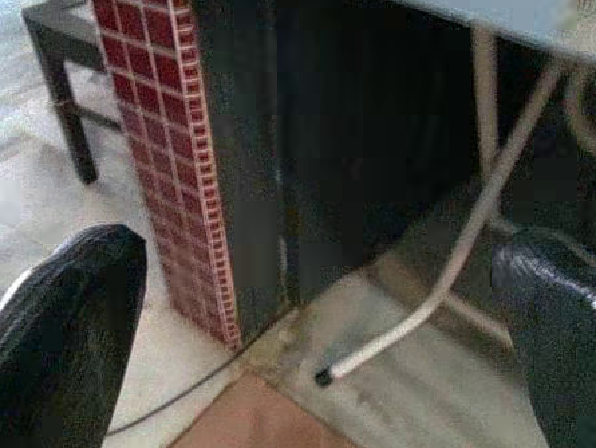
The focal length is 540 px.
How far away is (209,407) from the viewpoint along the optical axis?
846mm

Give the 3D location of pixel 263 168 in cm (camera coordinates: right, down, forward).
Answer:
(-4.6, -7.2, 70.0)

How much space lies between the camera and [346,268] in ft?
3.23

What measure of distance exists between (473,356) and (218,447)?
16.97 inches

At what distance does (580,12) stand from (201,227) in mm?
535

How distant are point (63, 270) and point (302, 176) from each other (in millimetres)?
681

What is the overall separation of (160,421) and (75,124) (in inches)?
24.86

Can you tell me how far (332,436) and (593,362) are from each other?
2.619ft

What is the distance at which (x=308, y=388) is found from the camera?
0.87 m

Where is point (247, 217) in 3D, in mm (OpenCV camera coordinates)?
(-69, -9, 729)

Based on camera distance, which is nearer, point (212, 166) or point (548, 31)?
point (548, 31)

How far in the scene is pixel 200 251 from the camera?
760mm

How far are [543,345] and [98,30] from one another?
2.106ft

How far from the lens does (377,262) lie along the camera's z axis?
1061 millimetres

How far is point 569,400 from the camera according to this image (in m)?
0.08

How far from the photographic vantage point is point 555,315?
0.08 metres

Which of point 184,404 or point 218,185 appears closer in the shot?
point 218,185

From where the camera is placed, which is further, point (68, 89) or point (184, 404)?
point (68, 89)

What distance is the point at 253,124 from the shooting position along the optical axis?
2.128 feet

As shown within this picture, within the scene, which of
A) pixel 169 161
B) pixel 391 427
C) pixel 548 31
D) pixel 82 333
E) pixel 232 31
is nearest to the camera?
pixel 82 333

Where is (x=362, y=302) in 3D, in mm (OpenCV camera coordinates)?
(114, 140, 987)

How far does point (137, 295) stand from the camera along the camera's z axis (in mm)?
97

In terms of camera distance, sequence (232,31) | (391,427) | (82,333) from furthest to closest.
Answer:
1. (391,427)
2. (232,31)
3. (82,333)
